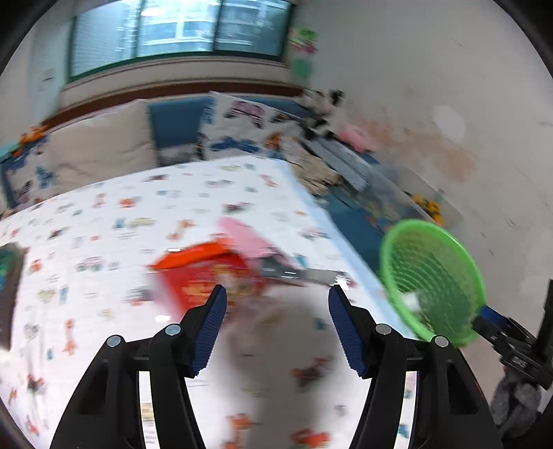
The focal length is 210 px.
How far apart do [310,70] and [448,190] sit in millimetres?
1277

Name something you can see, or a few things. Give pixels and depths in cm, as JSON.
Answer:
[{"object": "table", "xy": [103, 241], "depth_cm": 25.9}, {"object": "red cup", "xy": [207, 273], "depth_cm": 18.6}]

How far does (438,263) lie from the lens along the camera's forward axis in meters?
0.384

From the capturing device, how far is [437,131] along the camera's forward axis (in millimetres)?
680

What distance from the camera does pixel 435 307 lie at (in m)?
0.389

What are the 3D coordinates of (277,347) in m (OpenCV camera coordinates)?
(0.002, 0.123, 0.212)

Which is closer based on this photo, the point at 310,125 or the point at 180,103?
the point at 180,103

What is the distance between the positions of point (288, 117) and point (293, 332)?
1.174 meters

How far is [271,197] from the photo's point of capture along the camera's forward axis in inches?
15.97

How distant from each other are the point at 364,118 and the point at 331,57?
561 mm

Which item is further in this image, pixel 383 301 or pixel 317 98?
pixel 317 98

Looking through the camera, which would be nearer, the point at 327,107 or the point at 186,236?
the point at 186,236

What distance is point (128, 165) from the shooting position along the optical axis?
785mm

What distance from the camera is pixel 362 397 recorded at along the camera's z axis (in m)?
0.174

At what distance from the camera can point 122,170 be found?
0.771m

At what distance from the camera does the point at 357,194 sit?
97.4 centimetres

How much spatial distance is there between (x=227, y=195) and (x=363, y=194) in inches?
29.13

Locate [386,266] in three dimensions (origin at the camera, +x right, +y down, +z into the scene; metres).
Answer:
(0.168, 0.048, 0.290)
